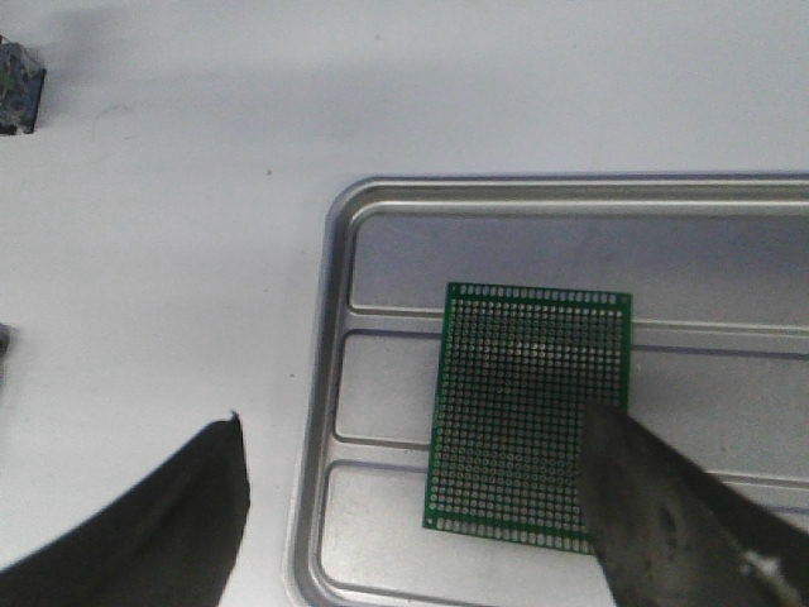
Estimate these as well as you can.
Q1. Check: the silver-grey tray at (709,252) lies to the left of the end effector? Return a boolean.
A1. False

Q2. How much up-down offset separates the silver-grey tray from the TCP's approach line in the tool frame?
A2. 0.011m up

Q3. How far past the fingertips, in the pointing direction, is the silver-grey tray?
A3. Approximately 0.098m

